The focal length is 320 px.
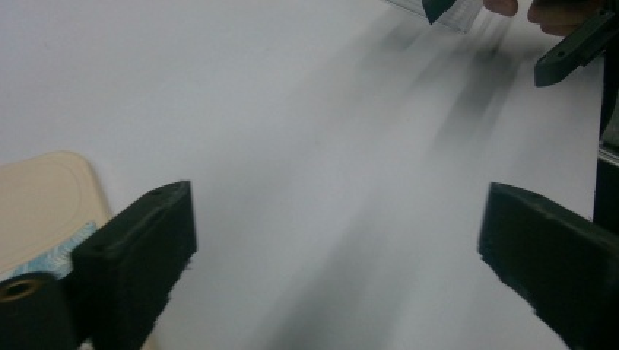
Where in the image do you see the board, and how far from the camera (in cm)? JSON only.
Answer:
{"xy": [45, 199], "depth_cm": 16.8}

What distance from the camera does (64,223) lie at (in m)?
0.162

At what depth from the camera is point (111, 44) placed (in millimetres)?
245

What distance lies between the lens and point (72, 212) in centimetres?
16.6

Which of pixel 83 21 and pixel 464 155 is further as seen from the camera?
pixel 83 21

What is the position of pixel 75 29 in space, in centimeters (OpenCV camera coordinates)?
(-18.6, -11.6, 24.9)

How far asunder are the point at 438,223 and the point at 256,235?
0.108 m

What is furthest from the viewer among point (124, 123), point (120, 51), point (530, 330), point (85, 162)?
point (120, 51)

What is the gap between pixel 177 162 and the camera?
0.192 m

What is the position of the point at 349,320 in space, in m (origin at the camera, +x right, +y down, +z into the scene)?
(0.019, 0.070, 0.153)

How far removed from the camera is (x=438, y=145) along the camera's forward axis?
22.6cm

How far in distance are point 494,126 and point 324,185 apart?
14.9 centimetres

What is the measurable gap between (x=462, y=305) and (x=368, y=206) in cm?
7.1

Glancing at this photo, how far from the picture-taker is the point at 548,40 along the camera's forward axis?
32.8cm

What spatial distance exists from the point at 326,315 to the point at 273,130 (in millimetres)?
121

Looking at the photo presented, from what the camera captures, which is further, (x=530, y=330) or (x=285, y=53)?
(x=285, y=53)

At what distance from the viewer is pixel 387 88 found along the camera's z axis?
0.254m

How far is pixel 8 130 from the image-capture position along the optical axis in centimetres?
19.0
